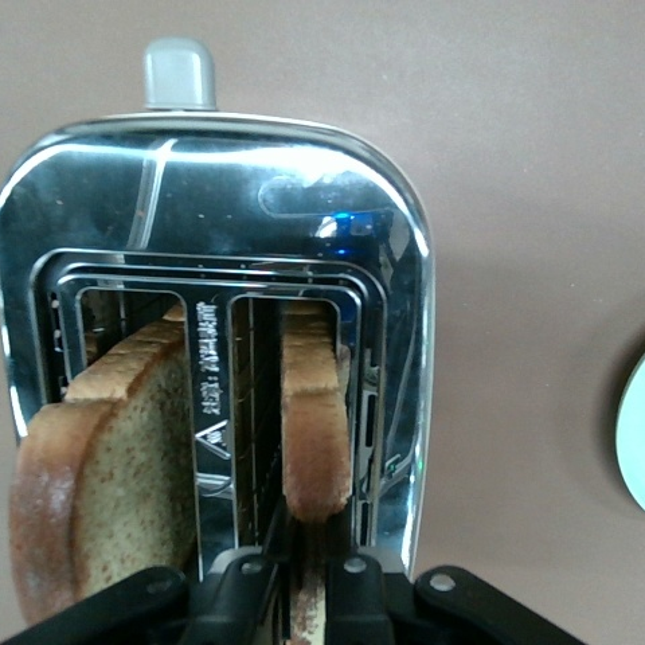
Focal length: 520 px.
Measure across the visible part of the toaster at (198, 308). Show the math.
Real span ~ 14.7 cm
Opposite edges: (0, 308), (433, 308)
Span in pixels = 433 - 0 = 433 px
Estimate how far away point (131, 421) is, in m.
0.173
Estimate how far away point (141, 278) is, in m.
0.170
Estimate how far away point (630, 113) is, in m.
0.316
